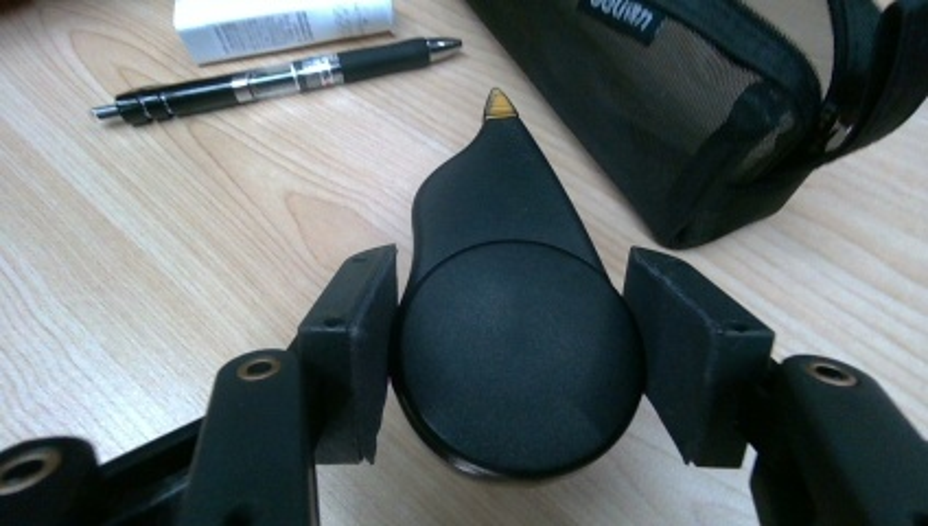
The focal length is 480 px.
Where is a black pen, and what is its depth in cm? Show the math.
Position in the image: (158, 104)
Endpoints: (95, 116), (460, 42)
Apparent size = √((460 − 95)² + (116 − 42)²) = 372 px
Real size ≈ 14.8 cm
Distance from the camera = focal length × real size ÷ apparent size = 480 × 14.8 ÷ 372 = 19.1 cm
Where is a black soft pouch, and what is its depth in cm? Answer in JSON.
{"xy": [677, 82], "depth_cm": 12.6}
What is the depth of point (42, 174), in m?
0.174
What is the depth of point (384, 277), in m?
0.089
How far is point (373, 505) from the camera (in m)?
0.120
